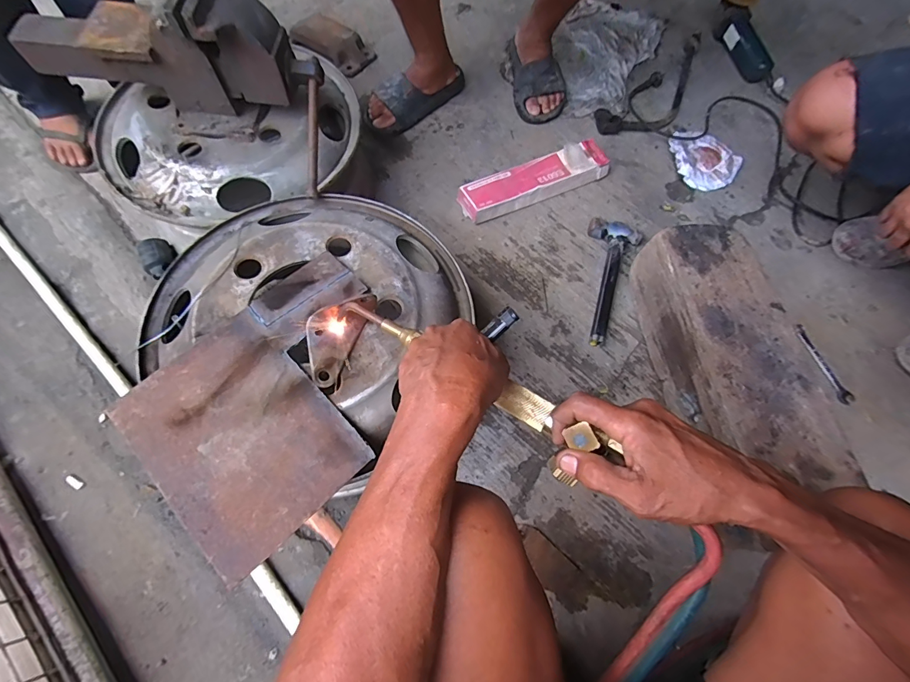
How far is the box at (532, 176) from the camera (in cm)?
88.3
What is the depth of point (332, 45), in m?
1.02
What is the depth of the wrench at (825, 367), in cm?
76.8
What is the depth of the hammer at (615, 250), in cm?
79.8
